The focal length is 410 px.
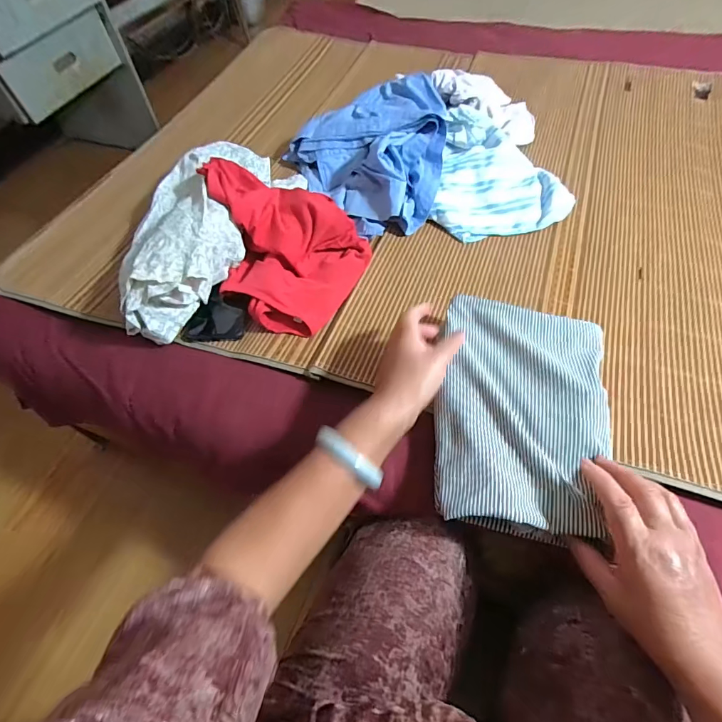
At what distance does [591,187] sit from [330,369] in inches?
22.36

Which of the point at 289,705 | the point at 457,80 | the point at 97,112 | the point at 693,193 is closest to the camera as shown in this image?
the point at 289,705

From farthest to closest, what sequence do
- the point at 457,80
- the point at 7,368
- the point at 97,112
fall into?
the point at 97,112 > the point at 457,80 > the point at 7,368

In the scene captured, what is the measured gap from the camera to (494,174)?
2.184 ft

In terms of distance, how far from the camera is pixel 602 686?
0.34 meters

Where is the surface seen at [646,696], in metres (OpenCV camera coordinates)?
(0.231, 0.271, 0.330)

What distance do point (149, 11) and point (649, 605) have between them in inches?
91.71

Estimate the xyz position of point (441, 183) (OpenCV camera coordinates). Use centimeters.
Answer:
(13.2, -29.0, 66.6)

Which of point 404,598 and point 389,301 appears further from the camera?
point 389,301

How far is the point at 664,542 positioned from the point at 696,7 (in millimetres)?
1564

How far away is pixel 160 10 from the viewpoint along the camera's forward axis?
5.499 ft

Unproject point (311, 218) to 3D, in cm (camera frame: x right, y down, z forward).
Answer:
(-7.1, -20.5, 58.7)

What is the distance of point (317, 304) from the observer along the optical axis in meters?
0.56

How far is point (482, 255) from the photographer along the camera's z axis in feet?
2.04

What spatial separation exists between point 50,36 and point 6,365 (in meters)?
0.98

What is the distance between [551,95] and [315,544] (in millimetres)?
989

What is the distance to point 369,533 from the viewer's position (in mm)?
463

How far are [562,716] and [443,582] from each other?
13.5 centimetres

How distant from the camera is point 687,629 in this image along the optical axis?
11.68 inches

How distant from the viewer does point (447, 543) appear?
42.5cm

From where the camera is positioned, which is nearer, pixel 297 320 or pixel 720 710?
pixel 720 710

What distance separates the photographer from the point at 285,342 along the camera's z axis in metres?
0.54

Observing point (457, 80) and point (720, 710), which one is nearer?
point (720, 710)
